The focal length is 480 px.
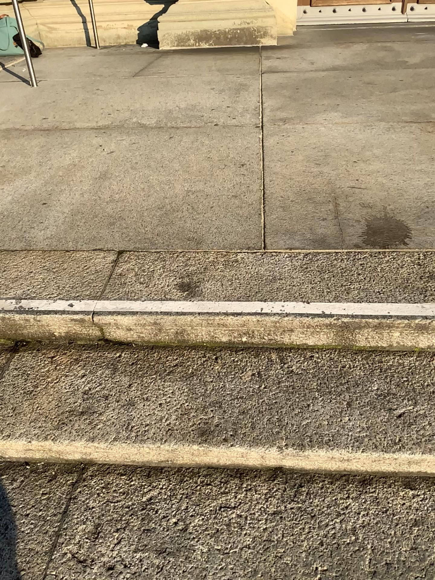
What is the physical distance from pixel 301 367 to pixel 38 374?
0.72m

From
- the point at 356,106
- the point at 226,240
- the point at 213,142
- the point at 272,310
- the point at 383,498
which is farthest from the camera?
the point at 356,106

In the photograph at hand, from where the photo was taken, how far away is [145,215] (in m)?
1.78

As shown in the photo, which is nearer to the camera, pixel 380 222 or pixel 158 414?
pixel 158 414

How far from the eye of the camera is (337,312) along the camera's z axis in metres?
1.27

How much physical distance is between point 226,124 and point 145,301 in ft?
5.53

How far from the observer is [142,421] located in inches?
46.5

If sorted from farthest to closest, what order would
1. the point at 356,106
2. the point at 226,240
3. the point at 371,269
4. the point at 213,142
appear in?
the point at 356,106
the point at 213,142
the point at 226,240
the point at 371,269

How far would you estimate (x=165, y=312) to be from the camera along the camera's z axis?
4.30 ft

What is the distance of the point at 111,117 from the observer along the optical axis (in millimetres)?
2916

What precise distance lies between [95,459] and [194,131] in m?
1.90

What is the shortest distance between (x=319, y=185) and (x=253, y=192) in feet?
0.89

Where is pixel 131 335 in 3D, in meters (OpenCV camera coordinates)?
(-0.24, 0.15, 1.37)

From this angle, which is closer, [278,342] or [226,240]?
[278,342]

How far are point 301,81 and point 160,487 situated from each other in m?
3.20

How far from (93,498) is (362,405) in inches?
27.3

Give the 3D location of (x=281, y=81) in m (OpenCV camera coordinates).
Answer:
(0.48, -1.51, 3.60)

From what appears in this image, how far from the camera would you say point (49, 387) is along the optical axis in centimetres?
128

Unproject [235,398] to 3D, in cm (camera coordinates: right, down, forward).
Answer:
(5, 29, 123)

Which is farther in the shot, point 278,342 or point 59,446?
point 278,342

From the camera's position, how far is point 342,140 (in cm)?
240

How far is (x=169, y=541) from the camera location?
1.06 meters

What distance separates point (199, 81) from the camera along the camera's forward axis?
376cm
